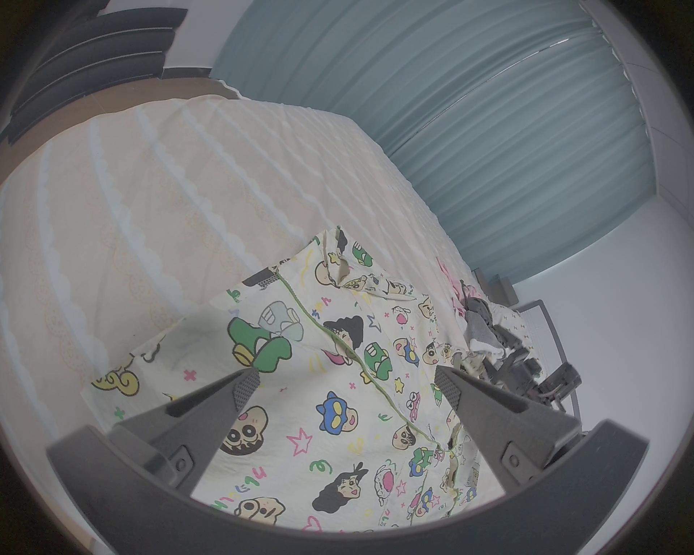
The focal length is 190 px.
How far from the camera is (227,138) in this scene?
8.53 inches

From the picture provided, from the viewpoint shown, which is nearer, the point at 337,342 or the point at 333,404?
the point at 333,404

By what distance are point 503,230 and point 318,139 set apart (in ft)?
5.164

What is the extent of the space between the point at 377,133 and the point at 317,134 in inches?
33.62

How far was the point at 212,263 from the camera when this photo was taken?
0.147 meters

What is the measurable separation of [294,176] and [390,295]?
0.821ft

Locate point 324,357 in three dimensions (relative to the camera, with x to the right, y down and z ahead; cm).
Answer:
(-1.9, 7.2, 15.8)

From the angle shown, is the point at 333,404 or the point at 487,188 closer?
the point at 333,404

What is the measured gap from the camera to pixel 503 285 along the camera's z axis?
4.823 feet

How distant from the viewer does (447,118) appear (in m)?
0.857

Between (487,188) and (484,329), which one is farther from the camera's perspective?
(487,188)

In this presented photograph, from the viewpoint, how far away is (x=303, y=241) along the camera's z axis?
0.232 m

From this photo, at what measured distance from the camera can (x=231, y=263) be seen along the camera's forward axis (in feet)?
0.527

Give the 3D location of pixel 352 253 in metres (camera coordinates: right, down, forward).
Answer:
(0.010, -0.036, 0.287)

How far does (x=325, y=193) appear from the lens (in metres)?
0.322

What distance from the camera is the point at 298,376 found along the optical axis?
5.65 inches

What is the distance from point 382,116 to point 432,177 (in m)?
0.532

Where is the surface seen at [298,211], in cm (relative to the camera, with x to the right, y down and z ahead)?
(-6.7, -9.1, 25.1)

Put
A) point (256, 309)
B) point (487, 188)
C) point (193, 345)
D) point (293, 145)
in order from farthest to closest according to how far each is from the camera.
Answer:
point (487, 188)
point (293, 145)
point (256, 309)
point (193, 345)

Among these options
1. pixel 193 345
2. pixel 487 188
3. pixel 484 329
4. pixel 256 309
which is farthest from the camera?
pixel 487 188

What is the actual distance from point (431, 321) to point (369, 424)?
0.232 meters

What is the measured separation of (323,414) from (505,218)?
1.724m

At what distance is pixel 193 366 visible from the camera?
0.328ft
